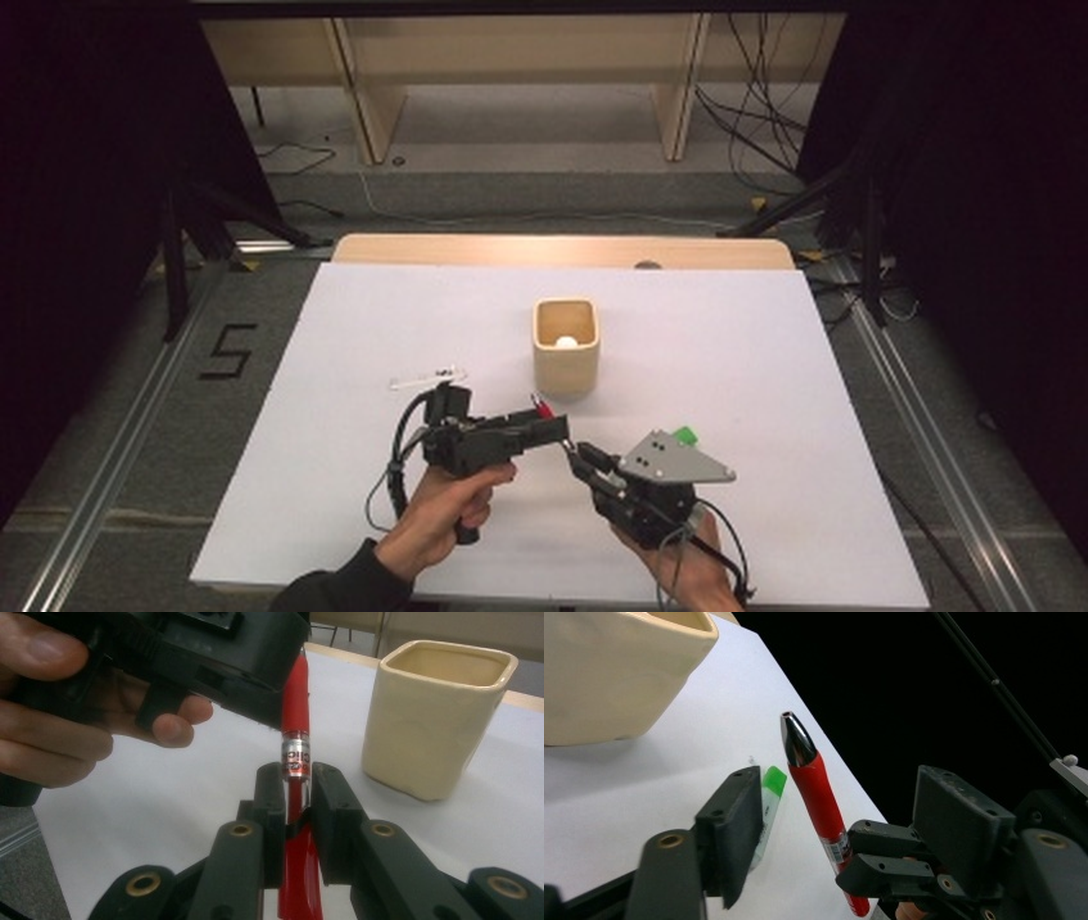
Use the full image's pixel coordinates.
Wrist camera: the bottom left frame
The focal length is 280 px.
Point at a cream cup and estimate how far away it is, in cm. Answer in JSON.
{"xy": [435, 714], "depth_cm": 19.6}
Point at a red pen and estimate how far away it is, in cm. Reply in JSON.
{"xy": [295, 727], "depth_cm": 9.5}
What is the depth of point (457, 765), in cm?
21.4
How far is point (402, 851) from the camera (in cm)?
6.0
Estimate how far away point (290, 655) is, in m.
0.084
